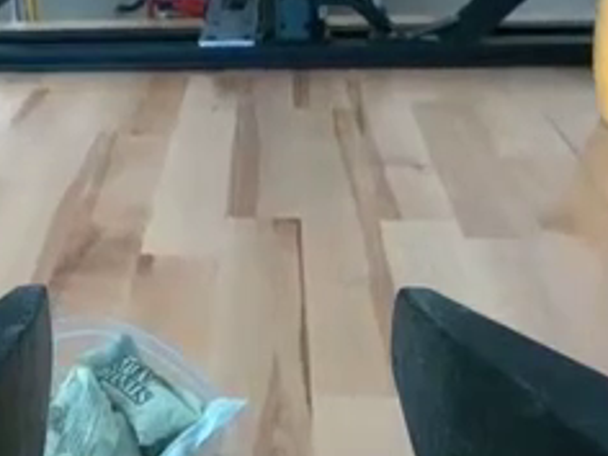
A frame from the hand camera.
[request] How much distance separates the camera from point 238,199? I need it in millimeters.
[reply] 386 mm
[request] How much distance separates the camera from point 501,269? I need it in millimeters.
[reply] 351 mm
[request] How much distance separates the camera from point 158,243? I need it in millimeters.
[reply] 356 mm
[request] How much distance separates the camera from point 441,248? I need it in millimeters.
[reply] 361 mm
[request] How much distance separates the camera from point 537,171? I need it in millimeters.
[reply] 418 mm
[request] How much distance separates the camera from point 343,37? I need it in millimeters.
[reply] 589 mm
